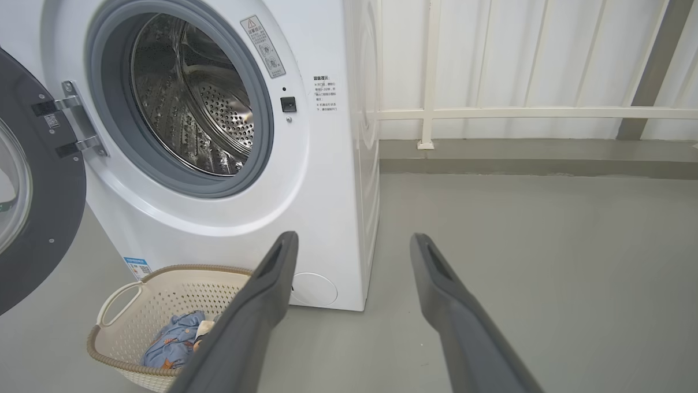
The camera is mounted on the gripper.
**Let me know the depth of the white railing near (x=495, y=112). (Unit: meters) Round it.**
About 1.10 m from the camera.

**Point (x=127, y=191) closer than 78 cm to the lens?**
yes

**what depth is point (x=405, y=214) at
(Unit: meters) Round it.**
The depth is 0.95 m.

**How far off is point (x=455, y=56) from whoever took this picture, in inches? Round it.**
It's about 42 in away.

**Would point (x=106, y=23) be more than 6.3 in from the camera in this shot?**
yes

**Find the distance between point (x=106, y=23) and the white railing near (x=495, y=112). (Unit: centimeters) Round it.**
Roughly 116 cm in a straight line.

